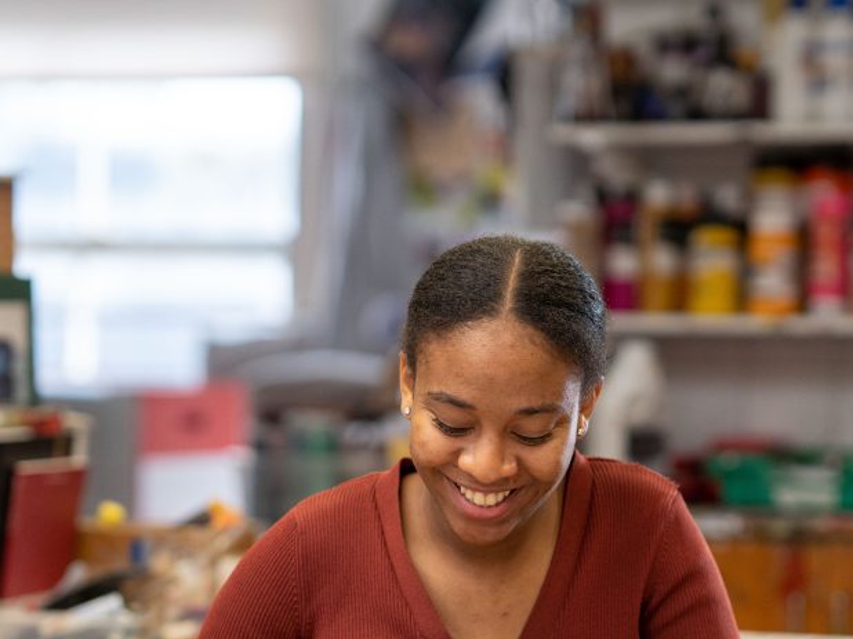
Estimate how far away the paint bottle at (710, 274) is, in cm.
401.0
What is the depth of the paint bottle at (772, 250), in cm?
396.2
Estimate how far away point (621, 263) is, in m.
4.075
